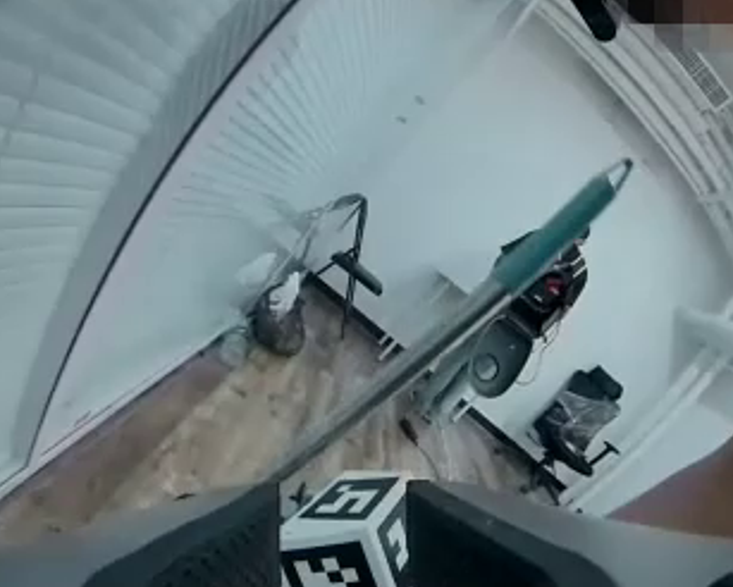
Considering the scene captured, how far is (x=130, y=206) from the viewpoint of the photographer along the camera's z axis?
33.4 cm

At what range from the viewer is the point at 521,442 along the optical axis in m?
2.919

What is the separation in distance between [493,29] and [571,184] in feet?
4.924

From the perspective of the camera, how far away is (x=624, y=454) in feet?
8.379

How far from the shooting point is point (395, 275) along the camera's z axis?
2678mm

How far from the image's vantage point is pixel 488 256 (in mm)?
2656

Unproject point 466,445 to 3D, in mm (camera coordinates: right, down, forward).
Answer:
(683, 1013, 2275)

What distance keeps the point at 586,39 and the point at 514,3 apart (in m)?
1.148

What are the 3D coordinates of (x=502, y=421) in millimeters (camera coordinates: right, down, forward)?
(1170, 1079, 2888)

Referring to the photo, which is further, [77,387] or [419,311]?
[419,311]

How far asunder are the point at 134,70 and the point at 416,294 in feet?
8.372

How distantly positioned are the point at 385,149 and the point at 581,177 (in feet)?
5.954

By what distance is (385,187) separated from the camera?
254.3 centimetres

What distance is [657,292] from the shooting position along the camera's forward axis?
2714 mm

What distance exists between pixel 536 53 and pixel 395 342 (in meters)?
2.486

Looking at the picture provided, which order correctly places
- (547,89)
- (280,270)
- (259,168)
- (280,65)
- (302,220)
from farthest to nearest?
(547,89), (280,270), (302,220), (259,168), (280,65)

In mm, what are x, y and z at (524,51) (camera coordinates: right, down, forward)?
(1202, -1833, 2364)

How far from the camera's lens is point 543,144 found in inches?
98.75

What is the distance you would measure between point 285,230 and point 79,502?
88.8 cm

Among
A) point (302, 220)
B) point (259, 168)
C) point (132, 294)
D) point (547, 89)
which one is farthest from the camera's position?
point (547, 89)

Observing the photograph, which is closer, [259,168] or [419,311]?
[259,168]

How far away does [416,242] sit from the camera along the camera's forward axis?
262.7 centimetres

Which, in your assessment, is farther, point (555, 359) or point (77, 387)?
point (555, 359)
